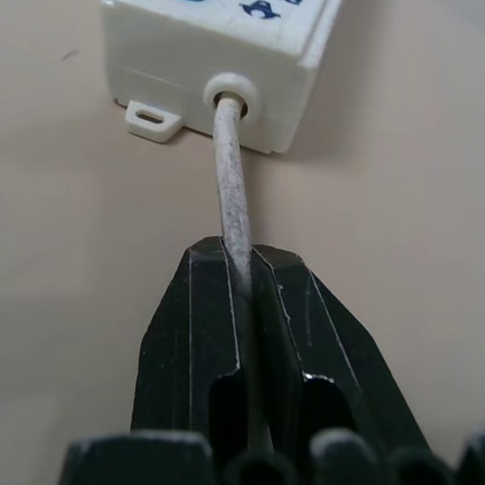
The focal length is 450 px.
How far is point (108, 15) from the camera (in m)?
0.121
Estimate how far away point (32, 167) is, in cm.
13.0
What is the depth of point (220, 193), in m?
0.098
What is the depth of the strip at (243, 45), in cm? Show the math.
Physical size: about 6.2 cm
Opposite edges: (104, 45), (326, 45)
Size in the image = 326 - 104 = 222 px
Distance = focal length * physical size / size in the image = 450 * 6.2 / 222 = 12.6 cm
